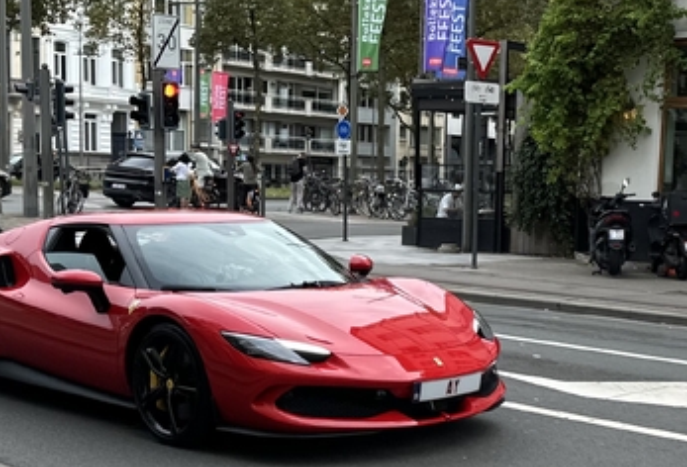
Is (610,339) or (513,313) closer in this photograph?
(610,339)

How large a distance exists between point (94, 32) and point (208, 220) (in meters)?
50.5

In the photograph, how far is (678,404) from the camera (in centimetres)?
805

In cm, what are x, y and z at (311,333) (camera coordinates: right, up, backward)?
(-16, -51, -616)

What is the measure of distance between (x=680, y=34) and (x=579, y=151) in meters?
2.36

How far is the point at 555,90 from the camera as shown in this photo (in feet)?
63.6

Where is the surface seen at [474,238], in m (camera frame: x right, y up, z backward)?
(1.88, -0.07, -17.43)

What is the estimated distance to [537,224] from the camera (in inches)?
818

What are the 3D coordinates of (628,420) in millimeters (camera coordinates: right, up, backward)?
(1766, -1161, -7495)

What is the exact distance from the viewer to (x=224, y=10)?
179ft

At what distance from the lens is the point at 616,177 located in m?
19.5

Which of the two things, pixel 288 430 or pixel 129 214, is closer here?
pixel 288 430

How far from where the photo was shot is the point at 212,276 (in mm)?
6923

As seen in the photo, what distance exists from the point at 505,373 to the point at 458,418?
272 centimetres

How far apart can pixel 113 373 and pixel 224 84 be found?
145 ft

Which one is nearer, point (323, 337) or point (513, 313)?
point (323, 337)

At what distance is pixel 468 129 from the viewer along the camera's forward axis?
66.8 feet

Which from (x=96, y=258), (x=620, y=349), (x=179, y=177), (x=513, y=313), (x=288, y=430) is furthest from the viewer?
(x=179, y=177)

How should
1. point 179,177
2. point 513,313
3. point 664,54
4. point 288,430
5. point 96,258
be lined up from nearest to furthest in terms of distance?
point 288,430 → point 96,258 → point 513,313 → point 664,54 → point 179,177

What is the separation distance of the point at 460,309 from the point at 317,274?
2.93 feet

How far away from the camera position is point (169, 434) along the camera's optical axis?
6.45 metres

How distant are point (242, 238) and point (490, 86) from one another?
11.1 meters

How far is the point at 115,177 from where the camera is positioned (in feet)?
115
